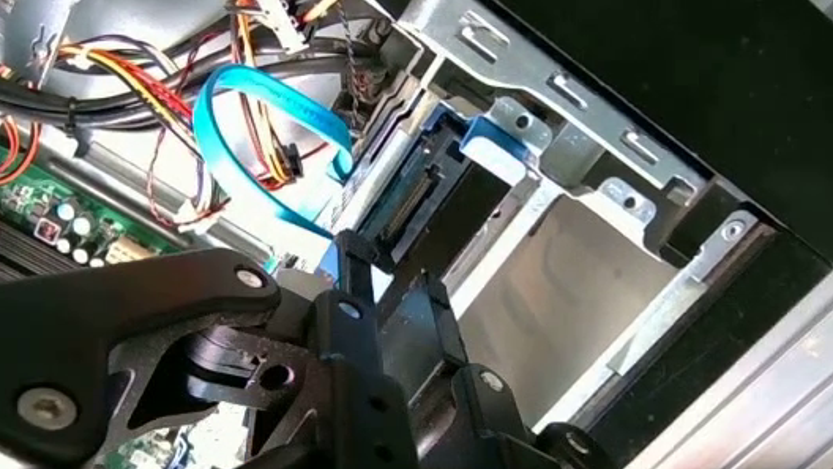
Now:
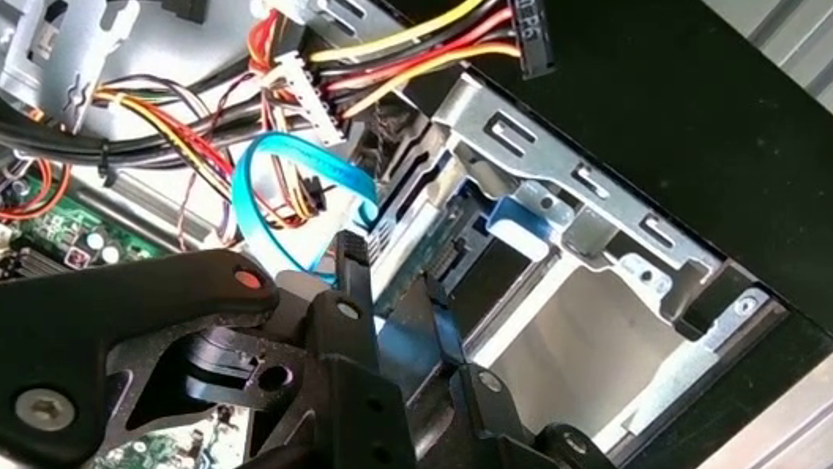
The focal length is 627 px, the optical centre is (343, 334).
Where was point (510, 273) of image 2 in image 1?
[486, 202]
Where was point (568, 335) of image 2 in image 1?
[553, 297]
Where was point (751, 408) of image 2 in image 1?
[742, 340]
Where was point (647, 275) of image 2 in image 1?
[630, 202]
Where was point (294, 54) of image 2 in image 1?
out of view
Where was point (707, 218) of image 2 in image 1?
[690, 127]
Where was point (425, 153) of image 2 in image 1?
[400, 101]
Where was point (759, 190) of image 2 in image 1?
[744, 95]
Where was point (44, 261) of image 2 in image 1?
[13, 233]
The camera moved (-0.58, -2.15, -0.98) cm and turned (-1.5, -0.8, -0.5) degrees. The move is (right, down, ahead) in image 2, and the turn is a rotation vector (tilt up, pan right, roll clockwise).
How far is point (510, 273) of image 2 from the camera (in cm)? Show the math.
In image 1: (486, 202)
Lens distortion: small
With the camera's turn undone = (486, 202) rotated by (1.5, 0.8, 0.5) degrees = (497, 186)
Disparity in y = 186 − 273 = -87 px
Pixels from centre = 186 − 334 = -148 px
Depth = (focal length × move down − pixels from centre × move ahead) ÷ disparity = (627 × (-2.15) − (-148) × (-0.98)) ÷ (-87) = (-1348.05 − 145.04) ÷ (-87) = -1493.09 ÷ (-87) = 17.2 cm
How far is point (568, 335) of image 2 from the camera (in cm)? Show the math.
In image 1: (553, 297)
Lens distortion: small
With the camera's turn undone = (553, 297) rotated by (1.5, 0.8, 0.5) degrees = (564, 282)
Disparity in y = 282 − 335 = -53 px
Pixels from centre = 282 − 334 = -52 px
Depth = (focal length × move down − pixels from centre × move ahead) ÷ disparity = (627 × (-2.15) − (-52) × (-0.98)) ÷ (-53) = (-1348.05 − 50.96) ÷ (-53) = -1399.01 ÷ (-53) = 26.4 cm
